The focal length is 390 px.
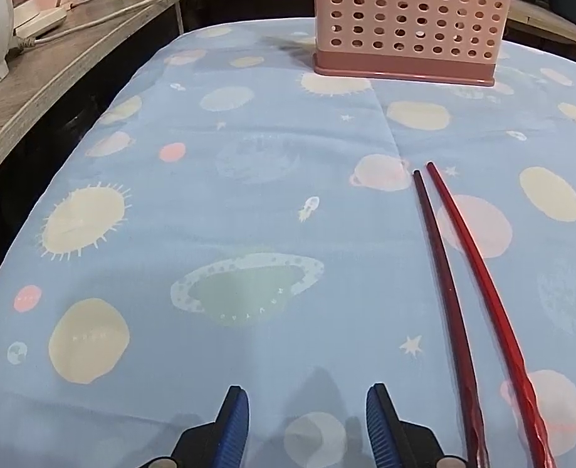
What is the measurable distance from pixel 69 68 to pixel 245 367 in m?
0.28

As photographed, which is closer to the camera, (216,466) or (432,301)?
(216,466)

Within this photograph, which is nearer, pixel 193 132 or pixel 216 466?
pixel 216 466

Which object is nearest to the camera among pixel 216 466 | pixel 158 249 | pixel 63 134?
pixel 216 466

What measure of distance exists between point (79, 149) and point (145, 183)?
0.337 ft

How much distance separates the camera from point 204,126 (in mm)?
285

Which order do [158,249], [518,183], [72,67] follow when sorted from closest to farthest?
[158,249] → [518,183] → [72,67]

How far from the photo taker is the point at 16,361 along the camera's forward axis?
15.9 centimetres

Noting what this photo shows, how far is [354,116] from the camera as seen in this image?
11.17 inches

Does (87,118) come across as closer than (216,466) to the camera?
No

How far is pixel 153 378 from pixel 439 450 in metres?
0.12

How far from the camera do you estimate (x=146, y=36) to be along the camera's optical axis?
51.9cm

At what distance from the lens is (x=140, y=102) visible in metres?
0.33

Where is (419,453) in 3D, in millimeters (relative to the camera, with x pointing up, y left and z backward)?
(-50, -31, -75)

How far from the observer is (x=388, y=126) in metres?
0.27

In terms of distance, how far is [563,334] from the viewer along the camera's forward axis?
15.3 centimetres

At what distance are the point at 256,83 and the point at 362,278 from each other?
0.751ft

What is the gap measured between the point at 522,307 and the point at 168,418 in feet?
0.57

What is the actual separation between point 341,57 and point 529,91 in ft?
0.67

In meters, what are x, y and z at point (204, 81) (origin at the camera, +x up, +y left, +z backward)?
(0.148, 0.080, -0.345)

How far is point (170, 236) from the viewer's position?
0.21 metres

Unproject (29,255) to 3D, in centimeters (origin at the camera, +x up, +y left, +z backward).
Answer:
(-0.7, 16.8, -21.0)

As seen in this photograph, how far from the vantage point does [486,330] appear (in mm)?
159
